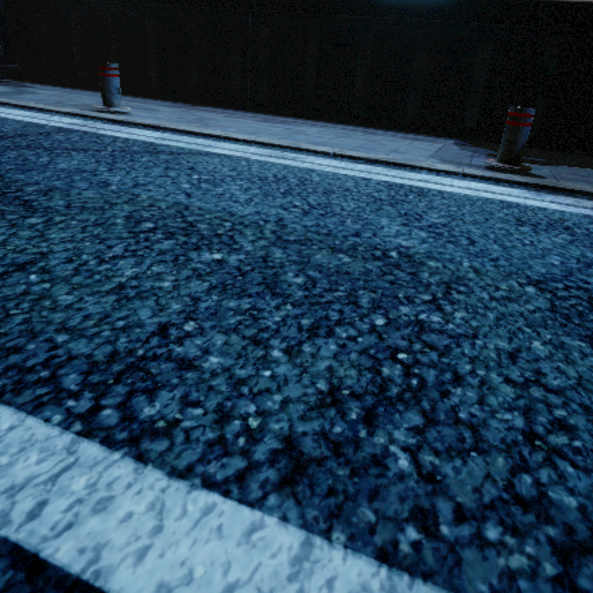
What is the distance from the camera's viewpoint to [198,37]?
24.8 ft

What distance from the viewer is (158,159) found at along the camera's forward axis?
3.22 m

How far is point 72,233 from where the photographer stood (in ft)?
5.85

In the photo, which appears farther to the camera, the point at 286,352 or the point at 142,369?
the point at 286,352

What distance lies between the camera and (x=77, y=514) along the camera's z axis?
0.74 m

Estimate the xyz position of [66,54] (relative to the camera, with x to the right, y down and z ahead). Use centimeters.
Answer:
(-467, -499, 891)

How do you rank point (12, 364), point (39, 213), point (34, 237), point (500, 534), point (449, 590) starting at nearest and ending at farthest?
point (449, 590), point (500, 534), point (12, 364), point (34, 237), point (39, 213)

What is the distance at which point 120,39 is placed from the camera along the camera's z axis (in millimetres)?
8250

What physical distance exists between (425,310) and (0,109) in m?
5.67

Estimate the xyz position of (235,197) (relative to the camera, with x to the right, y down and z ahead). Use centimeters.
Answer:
(-34, -57, 243)

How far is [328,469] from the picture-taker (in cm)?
82

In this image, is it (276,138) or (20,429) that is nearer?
(20,429)

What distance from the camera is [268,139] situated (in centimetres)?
450

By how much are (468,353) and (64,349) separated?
40.5 inches

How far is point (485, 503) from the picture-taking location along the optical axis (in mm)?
762

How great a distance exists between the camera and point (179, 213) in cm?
210

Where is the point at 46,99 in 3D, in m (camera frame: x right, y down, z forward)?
(-3.73, -3.00, 6.63)

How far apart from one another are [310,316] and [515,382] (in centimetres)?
58

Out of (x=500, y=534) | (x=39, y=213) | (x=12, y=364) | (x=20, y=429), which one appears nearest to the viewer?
(x=500, y=534)

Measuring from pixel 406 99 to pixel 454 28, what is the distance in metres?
1.18

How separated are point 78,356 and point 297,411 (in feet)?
1.77

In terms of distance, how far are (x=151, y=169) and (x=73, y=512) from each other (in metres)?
2.56

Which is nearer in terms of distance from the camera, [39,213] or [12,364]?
[12,364]
